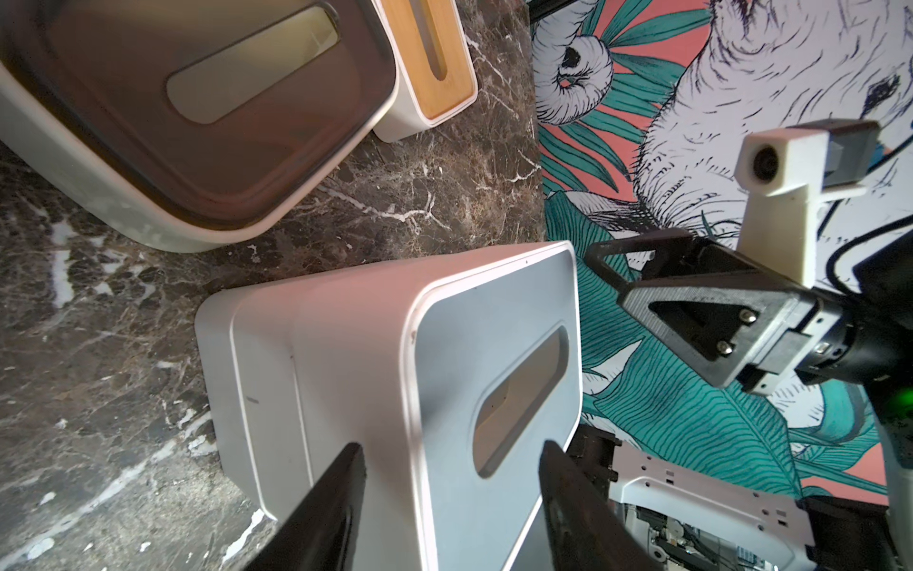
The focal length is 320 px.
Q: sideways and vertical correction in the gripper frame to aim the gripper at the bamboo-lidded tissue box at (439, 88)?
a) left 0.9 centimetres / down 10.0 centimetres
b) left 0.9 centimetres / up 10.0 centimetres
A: b) left 0.9 centimetres / up 10.0 centimetres
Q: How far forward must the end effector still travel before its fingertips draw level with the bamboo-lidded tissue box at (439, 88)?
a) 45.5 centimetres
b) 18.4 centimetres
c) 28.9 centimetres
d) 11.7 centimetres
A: c) 28.9 centimetres
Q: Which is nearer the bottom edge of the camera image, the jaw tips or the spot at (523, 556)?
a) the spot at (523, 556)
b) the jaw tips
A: a) the spot at (523, 556)
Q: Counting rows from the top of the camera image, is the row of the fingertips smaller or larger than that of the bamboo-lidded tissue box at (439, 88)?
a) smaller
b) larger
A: b) larger
